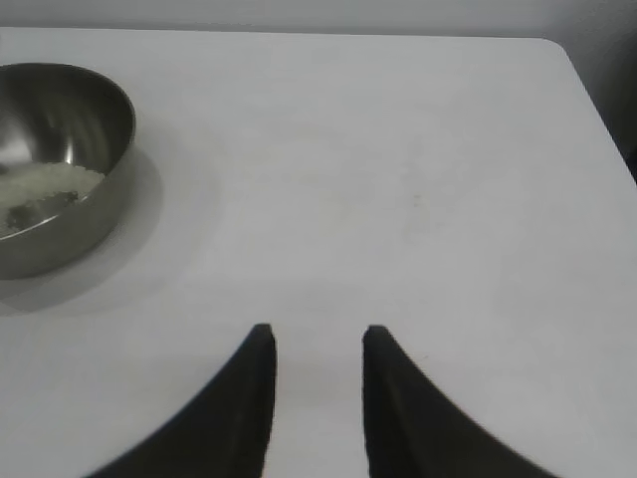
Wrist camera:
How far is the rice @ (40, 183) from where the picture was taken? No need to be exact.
17 in.

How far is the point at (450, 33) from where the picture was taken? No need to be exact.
23 in.

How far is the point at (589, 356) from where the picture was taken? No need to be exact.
13 in.

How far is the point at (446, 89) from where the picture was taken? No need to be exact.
20 in.

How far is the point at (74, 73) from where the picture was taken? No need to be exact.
16 in.

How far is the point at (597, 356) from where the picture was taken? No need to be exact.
13 in.

